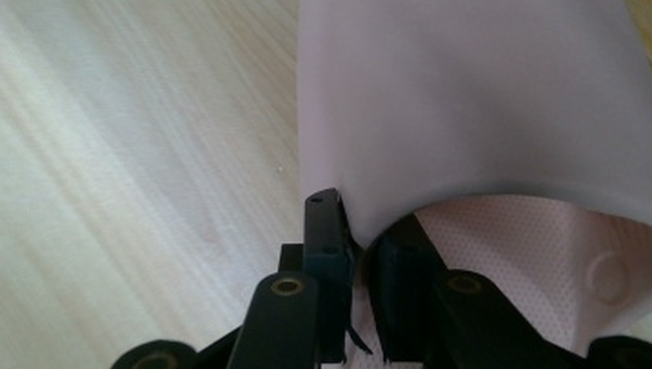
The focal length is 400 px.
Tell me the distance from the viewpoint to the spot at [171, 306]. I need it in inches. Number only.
6.2
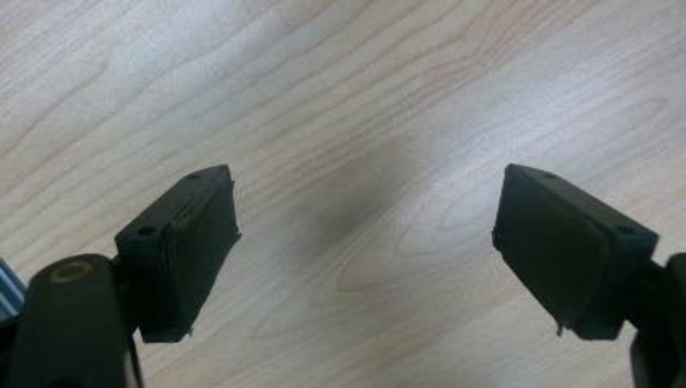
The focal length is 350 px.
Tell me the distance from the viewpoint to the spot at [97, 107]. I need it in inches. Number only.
5.6
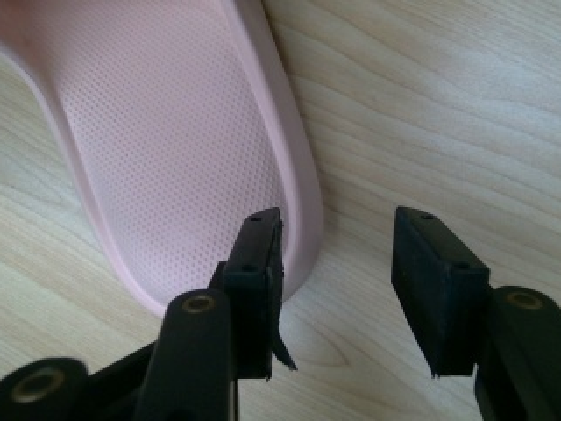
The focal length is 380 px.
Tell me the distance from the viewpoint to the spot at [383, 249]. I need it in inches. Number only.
6.1
